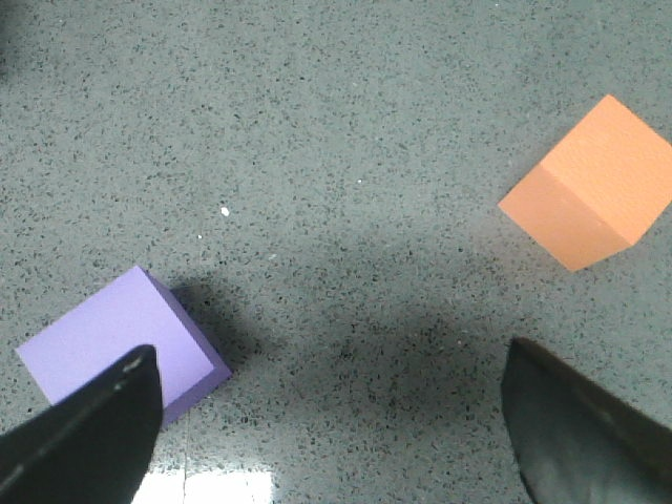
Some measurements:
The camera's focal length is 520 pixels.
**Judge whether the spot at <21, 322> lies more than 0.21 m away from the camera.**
Yes

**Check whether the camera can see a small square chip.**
No

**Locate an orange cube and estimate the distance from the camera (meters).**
<593, 184>, 0.262 m

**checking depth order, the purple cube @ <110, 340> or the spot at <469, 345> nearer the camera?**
purple cube @ <110, 340>

